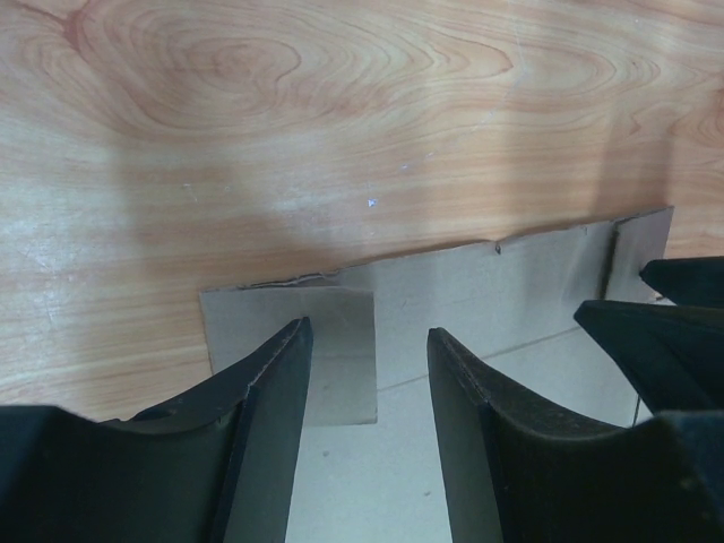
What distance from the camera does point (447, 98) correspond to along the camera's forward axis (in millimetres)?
168

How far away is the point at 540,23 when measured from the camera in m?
0.176

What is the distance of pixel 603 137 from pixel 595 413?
0.168 meters

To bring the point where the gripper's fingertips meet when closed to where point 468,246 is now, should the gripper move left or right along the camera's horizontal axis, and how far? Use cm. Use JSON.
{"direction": "right", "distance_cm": 4.4}

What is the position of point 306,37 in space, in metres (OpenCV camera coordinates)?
(-0.020, -0.076, 0.140)

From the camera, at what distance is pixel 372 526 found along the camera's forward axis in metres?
0.215

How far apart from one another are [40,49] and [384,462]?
19.6 cm

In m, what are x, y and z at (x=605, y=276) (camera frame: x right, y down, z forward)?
(0.129, 0.000, 0.238)

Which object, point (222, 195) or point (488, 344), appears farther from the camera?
point (488, 344)

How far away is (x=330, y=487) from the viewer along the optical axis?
19.7 cm

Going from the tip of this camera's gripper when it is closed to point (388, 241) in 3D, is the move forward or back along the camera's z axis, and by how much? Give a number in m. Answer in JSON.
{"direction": "forward", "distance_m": 0.025}

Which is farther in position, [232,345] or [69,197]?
[232,345]

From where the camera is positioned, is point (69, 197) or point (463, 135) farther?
point (463, 135)

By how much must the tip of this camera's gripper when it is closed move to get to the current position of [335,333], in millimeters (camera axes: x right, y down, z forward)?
(-12, 4, 23)

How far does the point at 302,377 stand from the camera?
136mm

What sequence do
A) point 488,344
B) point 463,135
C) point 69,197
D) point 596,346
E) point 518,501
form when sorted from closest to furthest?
1. point 518,501
2. point 69,197
3. point 463,135
4. point 488,344
5. point 596,346

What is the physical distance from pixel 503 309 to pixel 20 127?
7.60 inches

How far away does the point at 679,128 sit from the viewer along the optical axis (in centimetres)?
23.2

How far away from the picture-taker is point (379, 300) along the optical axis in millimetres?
180

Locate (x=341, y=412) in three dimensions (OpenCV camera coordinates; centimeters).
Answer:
(-1.2, 5.7, 18.5)

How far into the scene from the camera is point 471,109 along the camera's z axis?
0.174 m

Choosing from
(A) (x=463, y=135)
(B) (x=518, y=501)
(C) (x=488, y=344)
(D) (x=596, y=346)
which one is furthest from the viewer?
(D) (x=596, y=346)

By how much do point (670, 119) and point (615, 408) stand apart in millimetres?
177

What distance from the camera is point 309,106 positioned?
0.147 metres

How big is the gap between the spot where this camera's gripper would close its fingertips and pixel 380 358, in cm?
4.3

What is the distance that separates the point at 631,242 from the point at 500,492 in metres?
0.219

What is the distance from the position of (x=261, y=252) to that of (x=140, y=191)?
0.042 meters
